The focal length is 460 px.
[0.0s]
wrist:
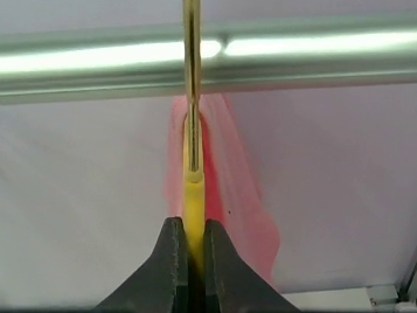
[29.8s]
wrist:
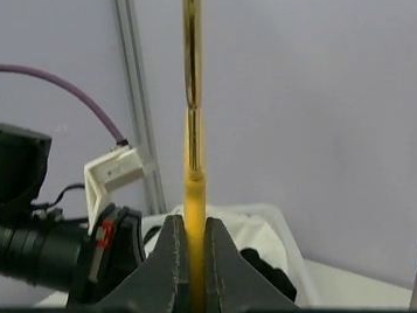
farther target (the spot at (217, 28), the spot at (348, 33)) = spot at (217, 28)
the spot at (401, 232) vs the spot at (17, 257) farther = spot at (401, 232)
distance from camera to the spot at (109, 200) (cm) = 35.5
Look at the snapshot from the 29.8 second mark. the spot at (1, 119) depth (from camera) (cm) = 75.0
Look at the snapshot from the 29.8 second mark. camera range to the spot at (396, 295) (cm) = 72.4
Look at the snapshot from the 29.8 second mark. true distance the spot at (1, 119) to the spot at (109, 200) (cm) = 48.4
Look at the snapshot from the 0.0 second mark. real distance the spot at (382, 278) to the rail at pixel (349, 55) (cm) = 58.8
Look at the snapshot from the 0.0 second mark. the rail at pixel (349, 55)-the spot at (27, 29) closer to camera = rail at pixel (349, 55)
